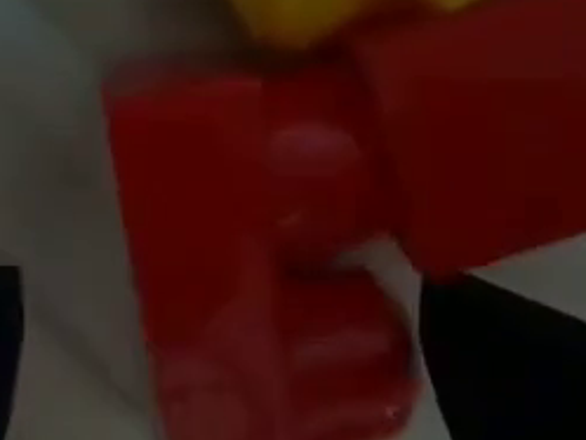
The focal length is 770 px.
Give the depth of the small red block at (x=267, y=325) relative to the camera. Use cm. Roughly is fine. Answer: Looks like 10 cm.
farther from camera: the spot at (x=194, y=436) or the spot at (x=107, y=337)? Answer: The more distant is the spot at (x=107, y=337).
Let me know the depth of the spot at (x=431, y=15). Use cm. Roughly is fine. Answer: It's about 9 cm away.
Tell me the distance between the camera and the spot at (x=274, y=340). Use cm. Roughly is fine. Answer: 10 cm, roughly.
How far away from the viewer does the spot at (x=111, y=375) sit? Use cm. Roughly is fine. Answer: The camera is 13 cm from the spot at (x=111, y=375).
